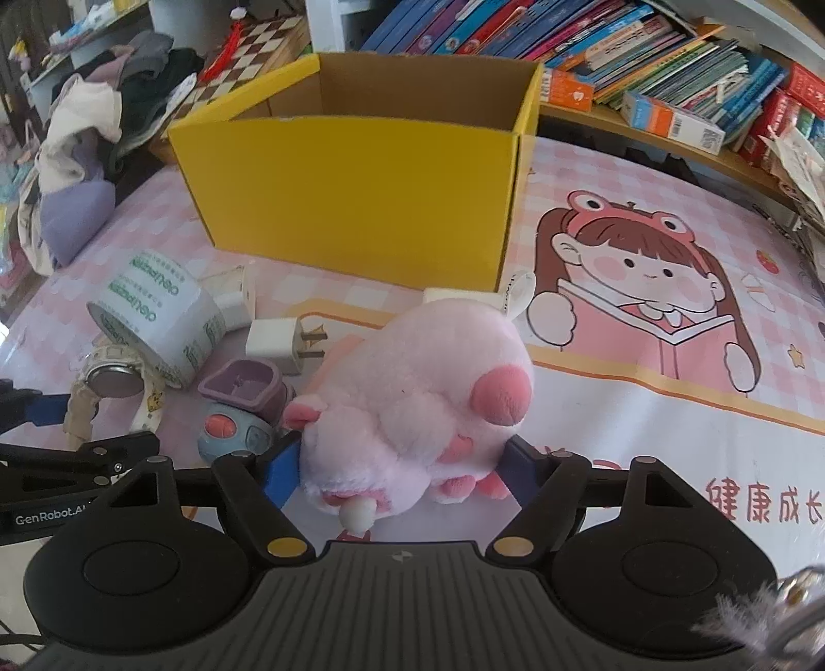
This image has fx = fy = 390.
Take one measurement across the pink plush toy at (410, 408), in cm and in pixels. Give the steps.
Physical size: about 6.4 cm
Opposite edges: (389, 323), (434, 498)
Apparent size = sqrt((434 - 389)^2 + (498 - 323)^2) = 181 px
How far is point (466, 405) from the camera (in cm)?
11.0
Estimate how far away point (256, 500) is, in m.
0.070
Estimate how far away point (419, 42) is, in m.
0.424
